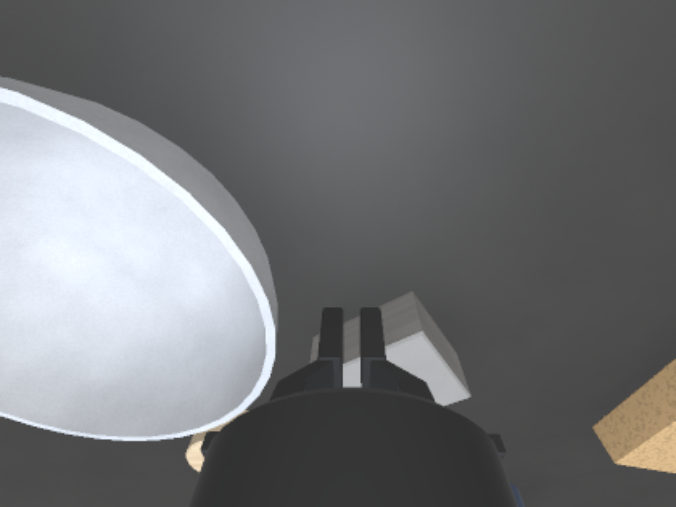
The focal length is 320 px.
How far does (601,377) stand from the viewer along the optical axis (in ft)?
0.64

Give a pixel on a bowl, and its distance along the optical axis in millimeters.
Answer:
(89, 269), 155 millimeters

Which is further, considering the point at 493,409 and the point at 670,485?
the point at 670,485

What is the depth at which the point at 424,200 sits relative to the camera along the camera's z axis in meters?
0.14

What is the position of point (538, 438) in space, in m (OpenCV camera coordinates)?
(0.146, 0.135, 0.233)

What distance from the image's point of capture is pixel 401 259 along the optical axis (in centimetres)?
15.2

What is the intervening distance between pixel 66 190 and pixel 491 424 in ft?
0.91

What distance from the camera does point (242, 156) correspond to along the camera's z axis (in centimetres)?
12.8

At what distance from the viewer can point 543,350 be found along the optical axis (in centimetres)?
18.2

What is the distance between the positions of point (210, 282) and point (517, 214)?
14.4cm

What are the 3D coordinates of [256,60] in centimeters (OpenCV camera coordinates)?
(-2.8, -6.6, 10.9)

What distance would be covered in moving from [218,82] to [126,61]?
3.1 centimetres

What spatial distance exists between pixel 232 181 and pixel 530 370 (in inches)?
7.80

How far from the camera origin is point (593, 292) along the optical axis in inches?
6.22

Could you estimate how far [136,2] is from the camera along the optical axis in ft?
0.33

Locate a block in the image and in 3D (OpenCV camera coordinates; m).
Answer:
(408, 350), at (0.031, 0.043, 0.143)

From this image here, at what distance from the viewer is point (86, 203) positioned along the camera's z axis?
138 mm
